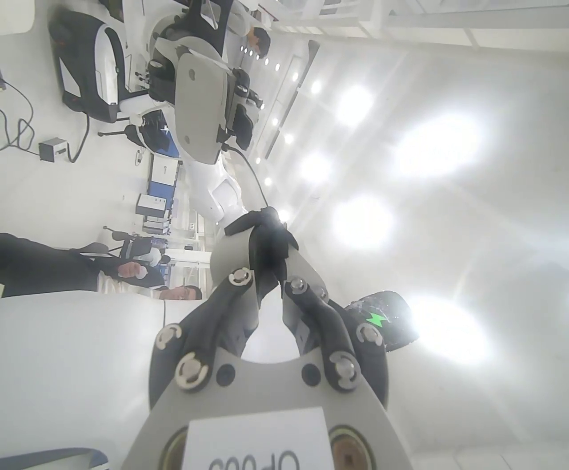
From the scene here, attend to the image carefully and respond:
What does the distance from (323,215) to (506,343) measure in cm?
379.2

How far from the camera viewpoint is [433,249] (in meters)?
3.635

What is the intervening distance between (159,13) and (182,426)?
0.318 meters

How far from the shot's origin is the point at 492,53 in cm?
315.4

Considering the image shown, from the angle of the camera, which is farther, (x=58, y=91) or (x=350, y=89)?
(x=350, y=89)

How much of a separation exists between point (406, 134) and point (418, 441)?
598.3cm

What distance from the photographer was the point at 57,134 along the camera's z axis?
1.664m

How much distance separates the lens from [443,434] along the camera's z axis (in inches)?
141.82

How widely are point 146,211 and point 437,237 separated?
6652 mm

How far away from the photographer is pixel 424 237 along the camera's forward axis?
371.4 centimetres

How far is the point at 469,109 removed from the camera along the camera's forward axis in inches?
131.02

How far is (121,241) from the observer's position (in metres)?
3.432

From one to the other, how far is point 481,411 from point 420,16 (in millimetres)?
6960

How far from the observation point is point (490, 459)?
3.143 meters

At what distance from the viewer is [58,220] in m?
2.022

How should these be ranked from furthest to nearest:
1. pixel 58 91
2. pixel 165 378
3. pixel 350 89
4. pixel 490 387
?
1. pixel 350 89
2. pixel 490 387
3. pixel 58 91
4. pixel 165 378

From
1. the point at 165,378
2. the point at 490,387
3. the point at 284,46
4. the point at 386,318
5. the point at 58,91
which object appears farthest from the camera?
the point at 284,46

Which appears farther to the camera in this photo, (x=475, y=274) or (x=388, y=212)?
(x=388, y=212)

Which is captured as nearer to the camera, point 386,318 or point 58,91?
point 386,318

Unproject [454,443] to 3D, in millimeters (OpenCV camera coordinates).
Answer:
(3201, 3709, 3507)

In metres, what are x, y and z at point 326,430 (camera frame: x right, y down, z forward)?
(0.013, 0.047, 0.047)

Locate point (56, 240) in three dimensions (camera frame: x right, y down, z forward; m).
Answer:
(-2.265, 0.073, 2.063)

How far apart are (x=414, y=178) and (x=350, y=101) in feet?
7.730
